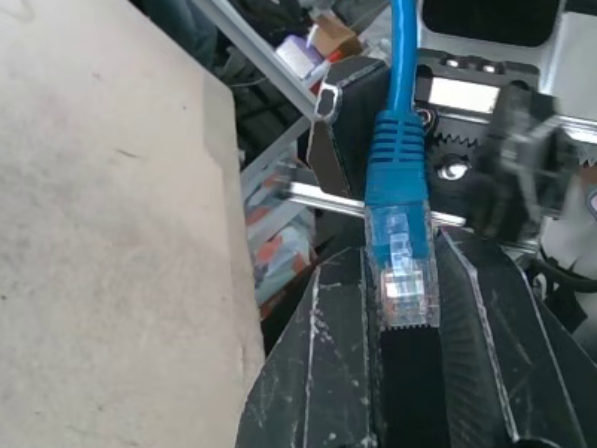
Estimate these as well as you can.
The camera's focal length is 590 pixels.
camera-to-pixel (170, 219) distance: 15 inches.
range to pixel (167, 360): 11 inches.
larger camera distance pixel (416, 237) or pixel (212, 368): Pixel (212, 368).
